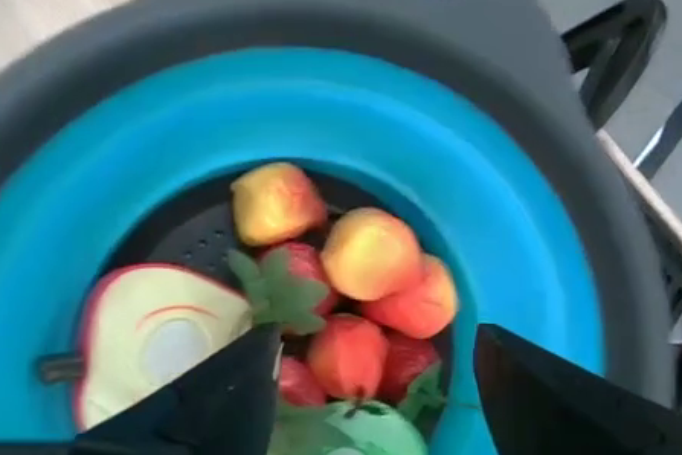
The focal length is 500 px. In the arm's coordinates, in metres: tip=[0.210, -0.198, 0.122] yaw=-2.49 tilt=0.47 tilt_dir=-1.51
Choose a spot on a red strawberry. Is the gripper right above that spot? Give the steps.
Red strawberry: at (302, 393)
Going straight down, the gripper lands at: (321, 319)
Error right in the image ≈ -0.003 m
Error up in the image ≈ -0.025 m
Image right, in the arm's axes = (cos(yaw), sin(yaw)) = (cos(-2.49), sin(-2.49)) = (-0.795, -0.606)
Image up, in the arm's axes = (-sin(yaw), cos(yaw)) = (0.606, -0.795)
Move = error right × image right + error up × image up = -0.003 × (-0.795, -0.606) + (-0.025) × (0.606, -0.795) = (-0.013, 0.022) m
New position = tip + move = (0.210, -0.198) + (-0.013, 0.022) = (0.197, -0.176) m
Distance to move = √((-0.013)² + 0.022²) = 0.026 m
Lined up (within 0.02 m)? 0.026 ≥ 0.02, so no
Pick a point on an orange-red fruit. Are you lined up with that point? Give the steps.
Orange-red fruit: at (369, 255)
Going straight down, the gripper lands at: (321, 319)
Error right in the image ≈ 0.014 m
Error up in the image ≈ 0.020 m
Image right, in the arm's axes = (cos(yaw), sin(yaw)) = (cos(-2.49), sin(-2.49)) = (-0.795, -0.606)
Image up, in the arm's axes = (-sin(yaw), cos(yaw)) = (0.606, -0.795)
Move = error right × image right + error up × image up = 0.014 × (-0.795, -0.606) + 0.020 × (0.606, -0.795) = (0.001, -0.024) m
New position = tip + move = (0.210, -0.198) + (0.001, -0.024) = (0.211, -0.222) m
Distance to move = √(0.001² + (-0.024)²) = 0.024 m
Lined up (within 0.02 m)? 0.024 ≥ 0.02, so no
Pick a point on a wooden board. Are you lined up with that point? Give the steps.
Wooden board: at (0, 17)
Going straight down, the gripper lands at: (321, 319)
Error right in the image ≈ -0.103 m
Error up in the image ≈ 0.100 m
Image right, in the arm's axes = (cos(yaw), sin(yaw)) = (cos(-2.49), sin(-2.49)) = (-0.795, -0.606)
Image up, in the arm's axes = (-sin(yaw), cos(yaw)) = (0.606, -0.795)
Move = error right × image right + error up × image up = -0.103 × (-0.795, -0.606) + 0.100 × (0.606, -0.795) = (0.142, -0.017) m
New position = tip + move = (0.210, -0.198) + (0.142, -0.017) = (0.352, -0.215) m
Distance to move = √(0.142² + (-0.017)²) = 0.143 m
Lined up (within 0.02 m)? 0.143 ≥ 0.02, so no
